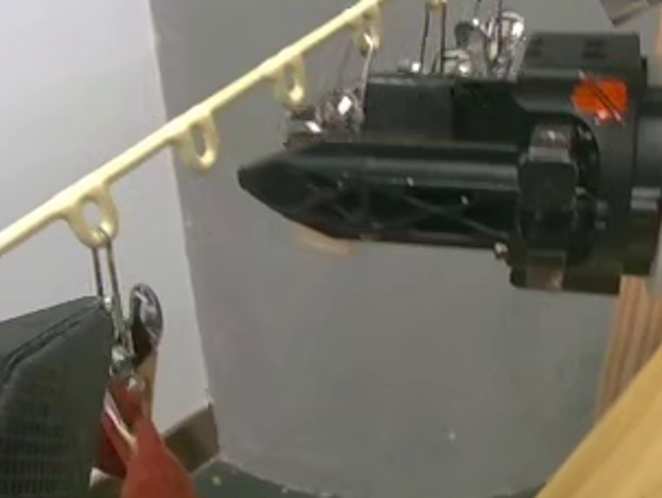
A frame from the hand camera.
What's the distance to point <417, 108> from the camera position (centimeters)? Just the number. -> 21.5
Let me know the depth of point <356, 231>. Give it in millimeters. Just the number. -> 209
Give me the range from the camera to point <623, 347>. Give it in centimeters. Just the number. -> 63.9
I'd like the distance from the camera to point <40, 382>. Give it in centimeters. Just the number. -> 8.0
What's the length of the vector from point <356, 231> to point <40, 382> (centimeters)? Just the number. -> 13.4
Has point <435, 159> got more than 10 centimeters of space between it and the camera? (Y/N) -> Y
